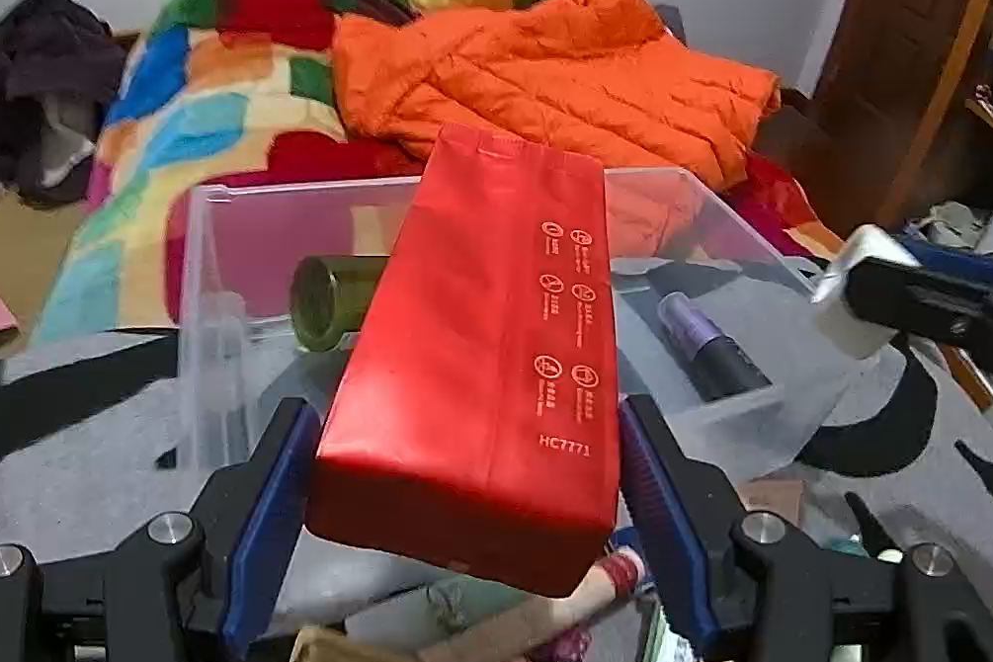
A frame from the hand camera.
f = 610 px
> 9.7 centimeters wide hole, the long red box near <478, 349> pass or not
Yes
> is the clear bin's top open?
Yes, the clear bin has no lid on it.
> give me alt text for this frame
A gripper holds a red package over a clear plastic bin in a cluttered bedroom.
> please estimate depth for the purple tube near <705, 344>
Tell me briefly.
About 28.5 centimeters.
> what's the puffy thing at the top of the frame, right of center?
It's an orange quilted item, like a puffer jacket or blanket.
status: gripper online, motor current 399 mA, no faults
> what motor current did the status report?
The status reported a motor current of 399 mA.
